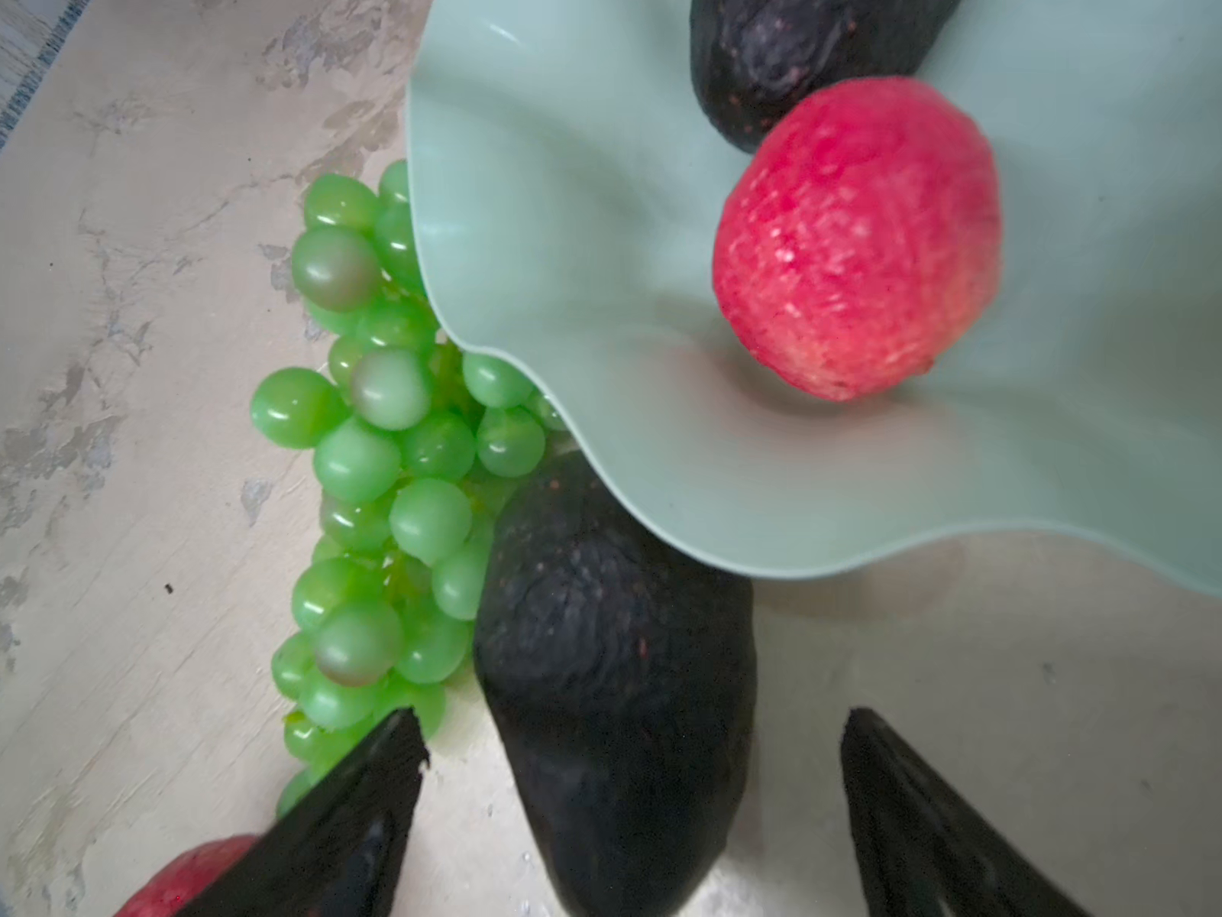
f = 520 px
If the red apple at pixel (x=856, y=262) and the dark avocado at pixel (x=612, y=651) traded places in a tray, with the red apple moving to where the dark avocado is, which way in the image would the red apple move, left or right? left
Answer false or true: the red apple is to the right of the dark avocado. true
